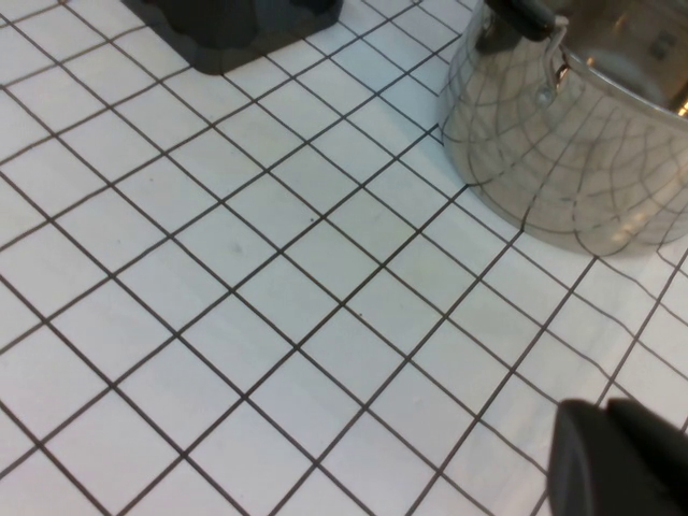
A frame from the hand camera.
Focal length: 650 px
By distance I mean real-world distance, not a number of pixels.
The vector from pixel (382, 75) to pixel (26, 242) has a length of 27.1 centimetres.
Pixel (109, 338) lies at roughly 32.6 centimetres from the camera.
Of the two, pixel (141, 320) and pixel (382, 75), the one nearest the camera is pixel (141, 320).
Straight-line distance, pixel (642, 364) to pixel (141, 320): 29.0 centimetres.
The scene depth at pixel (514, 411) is 35.7 centimetres.
